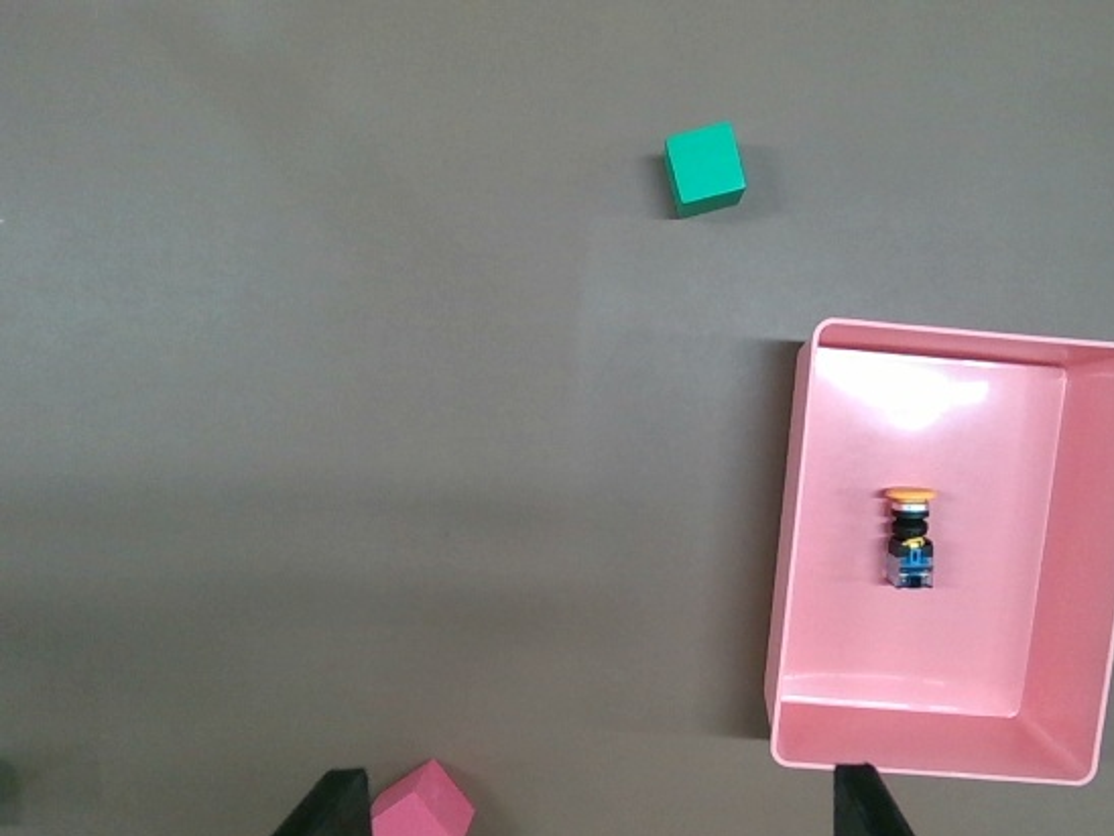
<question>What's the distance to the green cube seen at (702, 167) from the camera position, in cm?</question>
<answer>Roughly 57.2 cm</answer>
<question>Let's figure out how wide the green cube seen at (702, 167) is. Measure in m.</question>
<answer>Roughly 0.055 m</answer>
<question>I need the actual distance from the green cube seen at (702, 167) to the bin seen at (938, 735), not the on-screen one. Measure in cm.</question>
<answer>Roughly 48.2 cm</answer>
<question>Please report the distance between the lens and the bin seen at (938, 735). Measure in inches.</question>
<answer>Roughly 25.1 in</answer>
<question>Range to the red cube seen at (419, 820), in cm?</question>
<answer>Roughly 61.8 cm</answer>
